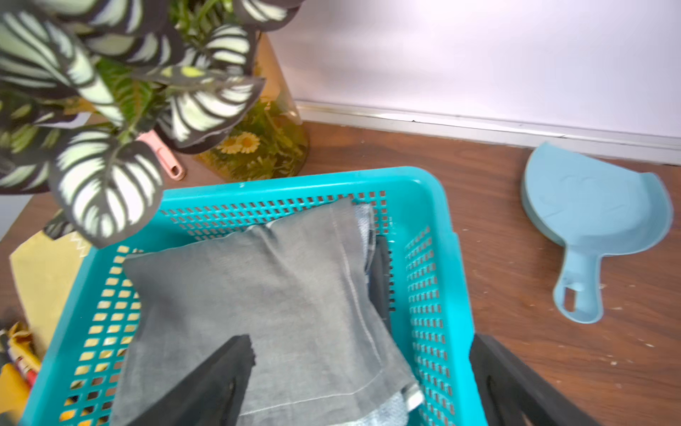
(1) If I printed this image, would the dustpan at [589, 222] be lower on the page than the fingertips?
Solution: no
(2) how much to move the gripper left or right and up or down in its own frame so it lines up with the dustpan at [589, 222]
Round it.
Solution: 28 centimeters to the right, 4 centimeters down
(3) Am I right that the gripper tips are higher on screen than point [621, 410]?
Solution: yes
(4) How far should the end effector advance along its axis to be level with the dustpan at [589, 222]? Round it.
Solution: 18 centimeters
